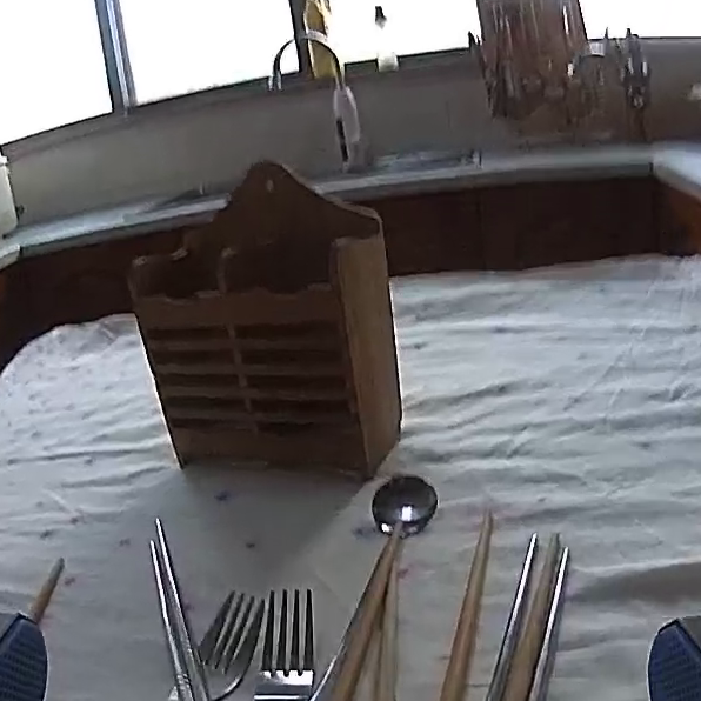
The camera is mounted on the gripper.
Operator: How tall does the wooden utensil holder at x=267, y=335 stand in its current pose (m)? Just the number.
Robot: 0.154
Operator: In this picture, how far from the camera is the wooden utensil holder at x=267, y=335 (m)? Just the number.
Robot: 0.413
